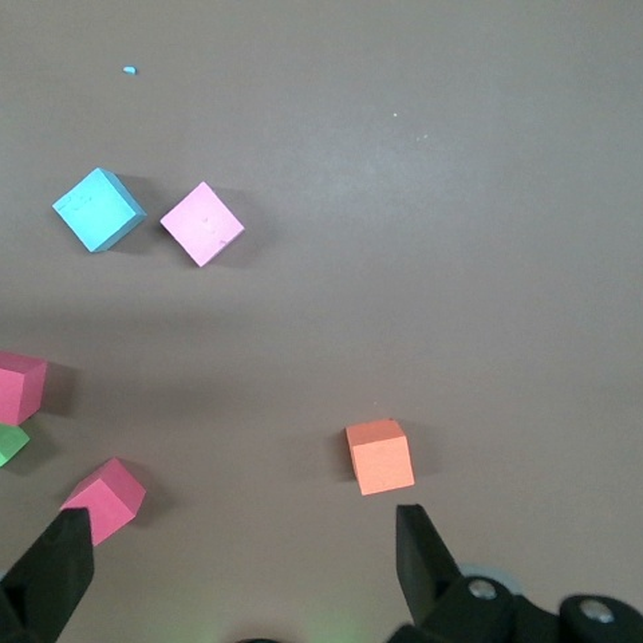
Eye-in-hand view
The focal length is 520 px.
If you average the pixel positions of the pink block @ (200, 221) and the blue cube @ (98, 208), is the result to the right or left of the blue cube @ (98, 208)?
right
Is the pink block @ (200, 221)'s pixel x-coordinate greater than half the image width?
no
